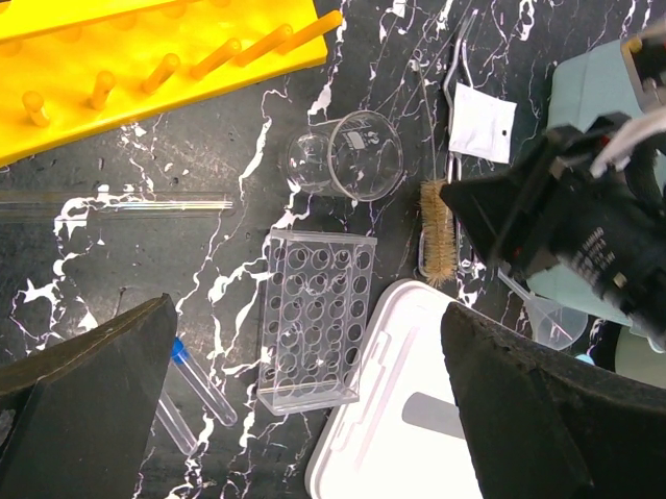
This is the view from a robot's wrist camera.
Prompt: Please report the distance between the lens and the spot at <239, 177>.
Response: 32.0 cm

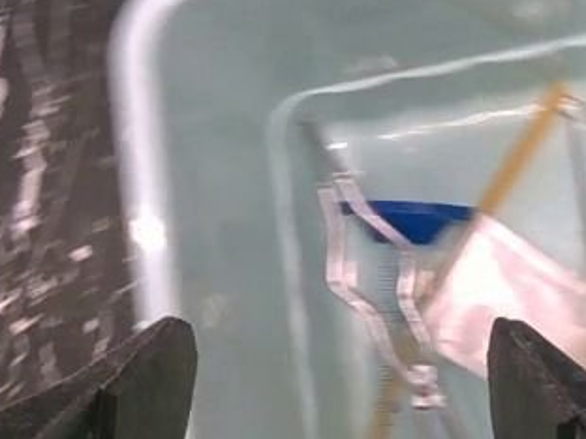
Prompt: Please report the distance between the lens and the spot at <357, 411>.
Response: 35.8 cm

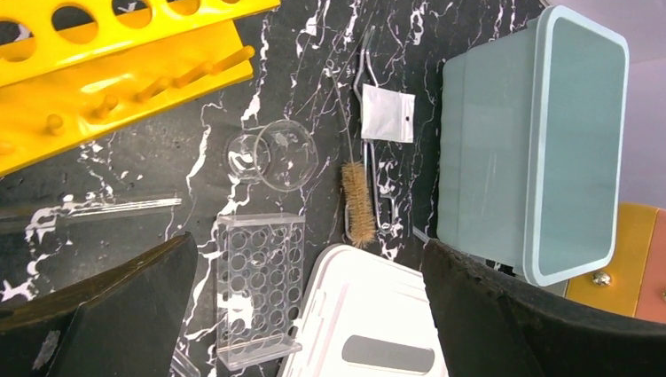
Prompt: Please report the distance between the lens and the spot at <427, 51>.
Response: 49.9 cm

